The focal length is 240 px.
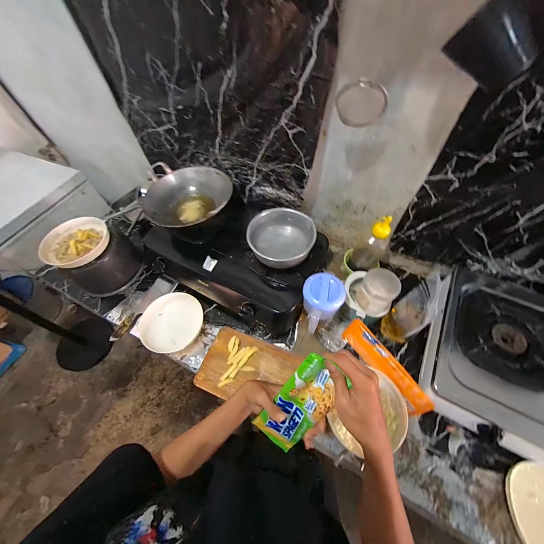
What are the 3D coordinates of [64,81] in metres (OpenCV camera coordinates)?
(-0.883, -0.813, 1.010)

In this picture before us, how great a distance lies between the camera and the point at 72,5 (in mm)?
604

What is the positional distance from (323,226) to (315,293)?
0.34 meters

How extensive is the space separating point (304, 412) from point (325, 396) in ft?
0.18

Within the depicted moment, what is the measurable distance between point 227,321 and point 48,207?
0.91 meters

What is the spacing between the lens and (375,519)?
1.014 feet

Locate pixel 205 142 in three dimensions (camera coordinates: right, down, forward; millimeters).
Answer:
(-216, -420, 770)

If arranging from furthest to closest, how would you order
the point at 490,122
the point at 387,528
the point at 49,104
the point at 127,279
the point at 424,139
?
the point at 49,104 > the point at 127,279 > the point at 424,139 > the point at 490,122 > the point at 387,528

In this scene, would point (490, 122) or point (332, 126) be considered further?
point (332, 126)

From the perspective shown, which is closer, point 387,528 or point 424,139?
point 387,528

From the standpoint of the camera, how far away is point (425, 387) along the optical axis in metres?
0.56

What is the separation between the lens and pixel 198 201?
822 millimetres

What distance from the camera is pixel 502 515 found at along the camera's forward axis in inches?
19.20

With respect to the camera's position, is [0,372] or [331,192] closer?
[331,192]

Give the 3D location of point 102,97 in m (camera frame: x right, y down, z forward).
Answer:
(-0.771, -0.793, 1.079)

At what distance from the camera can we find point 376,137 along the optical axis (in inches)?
21.44

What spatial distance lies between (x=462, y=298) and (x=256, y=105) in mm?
728

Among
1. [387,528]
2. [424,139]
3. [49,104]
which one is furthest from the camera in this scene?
[49,104]

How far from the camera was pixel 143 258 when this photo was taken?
0.86 m

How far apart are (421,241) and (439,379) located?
376 mm

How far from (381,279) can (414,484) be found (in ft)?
1.49

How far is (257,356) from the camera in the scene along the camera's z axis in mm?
674

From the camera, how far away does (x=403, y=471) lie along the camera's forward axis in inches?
21.21
